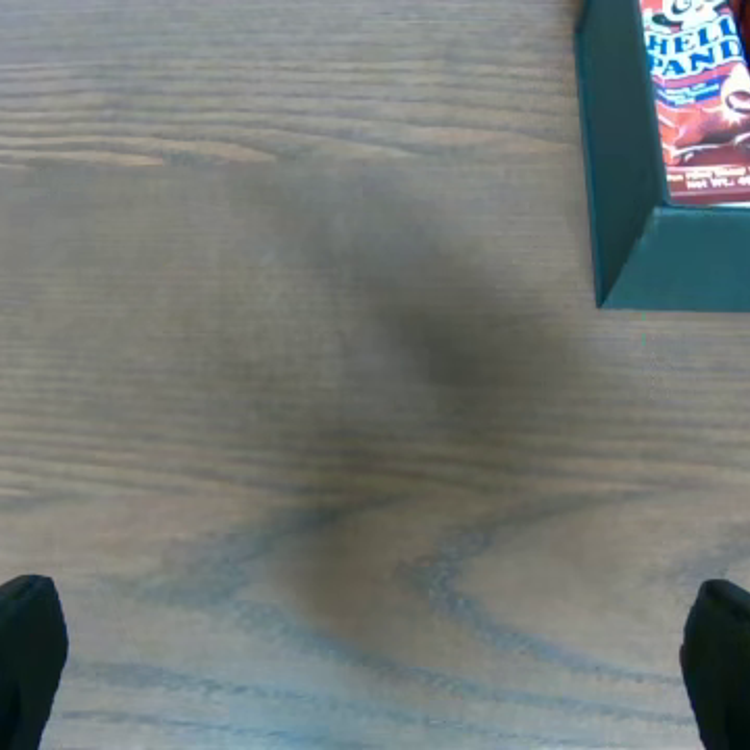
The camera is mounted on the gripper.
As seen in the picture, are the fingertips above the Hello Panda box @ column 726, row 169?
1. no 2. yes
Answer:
1. no
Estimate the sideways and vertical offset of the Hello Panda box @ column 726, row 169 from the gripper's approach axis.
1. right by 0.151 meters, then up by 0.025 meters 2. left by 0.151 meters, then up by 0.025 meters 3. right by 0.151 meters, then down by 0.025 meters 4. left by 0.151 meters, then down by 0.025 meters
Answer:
1. right by 0.151 meters, then up by 0.025 meters
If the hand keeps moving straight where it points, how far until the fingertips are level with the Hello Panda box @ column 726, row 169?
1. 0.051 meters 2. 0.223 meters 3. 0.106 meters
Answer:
2. 0.223 meters
